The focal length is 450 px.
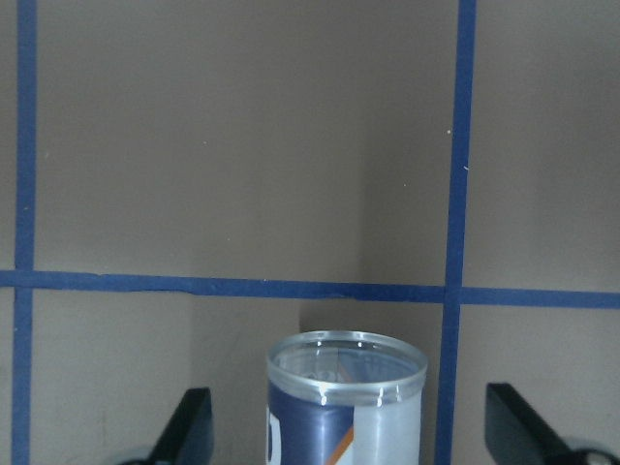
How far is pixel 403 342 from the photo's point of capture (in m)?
0.25

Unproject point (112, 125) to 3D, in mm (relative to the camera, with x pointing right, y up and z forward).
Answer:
(-105, 58, 238)

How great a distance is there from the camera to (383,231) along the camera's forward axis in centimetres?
25.0

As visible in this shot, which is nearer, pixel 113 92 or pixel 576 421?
pixel 113 92

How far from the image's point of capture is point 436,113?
24.7cm

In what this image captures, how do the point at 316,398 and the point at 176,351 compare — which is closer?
the point at 316,398

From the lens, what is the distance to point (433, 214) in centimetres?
25.1

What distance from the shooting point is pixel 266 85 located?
0.24 m

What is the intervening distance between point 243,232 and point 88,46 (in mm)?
127

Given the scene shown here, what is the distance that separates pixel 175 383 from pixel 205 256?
0.238ft

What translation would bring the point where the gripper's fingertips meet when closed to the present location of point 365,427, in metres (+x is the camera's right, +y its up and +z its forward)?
(0.011, -0.023, 0.027)

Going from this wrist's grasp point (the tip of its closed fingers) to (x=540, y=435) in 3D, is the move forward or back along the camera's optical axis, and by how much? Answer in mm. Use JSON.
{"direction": "back", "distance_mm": 48}

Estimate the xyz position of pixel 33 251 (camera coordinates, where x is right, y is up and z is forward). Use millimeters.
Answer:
(-149, -9, 240)

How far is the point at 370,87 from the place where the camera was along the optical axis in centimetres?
24.5

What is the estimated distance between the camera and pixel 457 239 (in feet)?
0.83

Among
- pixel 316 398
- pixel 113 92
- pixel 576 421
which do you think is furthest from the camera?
pixel 576 421

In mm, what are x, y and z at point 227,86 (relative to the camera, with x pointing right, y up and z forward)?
(-45, 79, 240)

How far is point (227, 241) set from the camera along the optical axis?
0.806ft

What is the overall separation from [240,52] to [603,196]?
0.22 metres

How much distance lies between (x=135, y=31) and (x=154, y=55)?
0.052 ft

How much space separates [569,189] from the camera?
0.834ft

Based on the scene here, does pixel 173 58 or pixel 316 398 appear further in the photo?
pixel 173 58

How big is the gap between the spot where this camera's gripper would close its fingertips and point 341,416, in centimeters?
3.1

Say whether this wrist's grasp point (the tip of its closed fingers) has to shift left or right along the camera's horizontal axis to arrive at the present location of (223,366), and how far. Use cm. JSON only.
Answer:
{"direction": "left", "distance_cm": 6.1}

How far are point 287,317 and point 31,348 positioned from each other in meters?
0.14

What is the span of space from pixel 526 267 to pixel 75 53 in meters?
0.27

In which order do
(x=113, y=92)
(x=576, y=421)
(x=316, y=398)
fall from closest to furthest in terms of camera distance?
(x=316, y=398) → (x=113, y=92) → (x=576, y=421)
